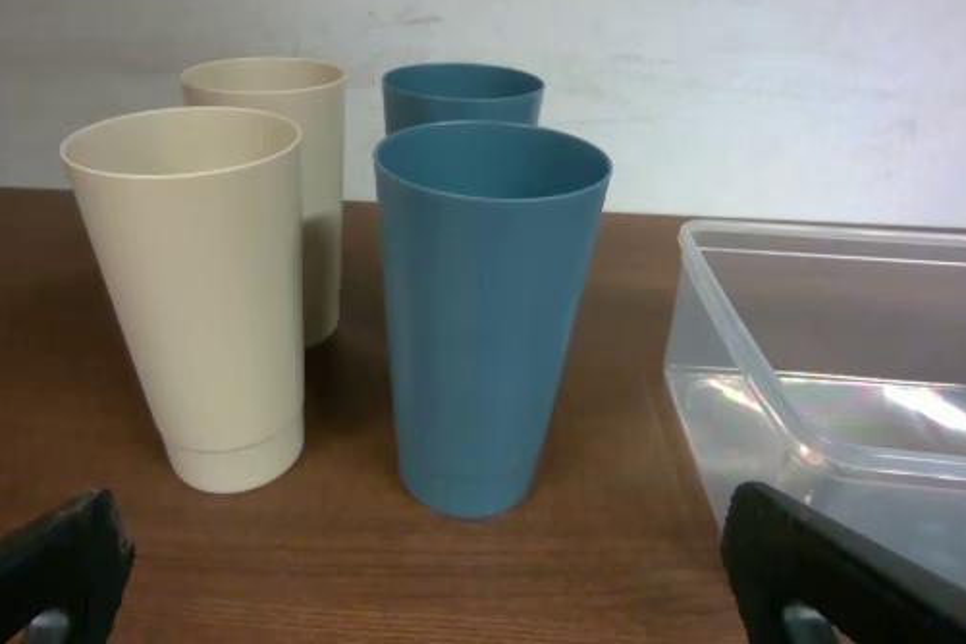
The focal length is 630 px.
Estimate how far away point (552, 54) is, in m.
0.551
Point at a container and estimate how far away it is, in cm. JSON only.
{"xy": [857, 357], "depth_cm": 38.4}
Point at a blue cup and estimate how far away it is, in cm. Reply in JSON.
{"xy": [500, 294], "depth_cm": 22.2}
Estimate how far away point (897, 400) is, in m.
0.377
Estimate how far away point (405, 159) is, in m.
0.260
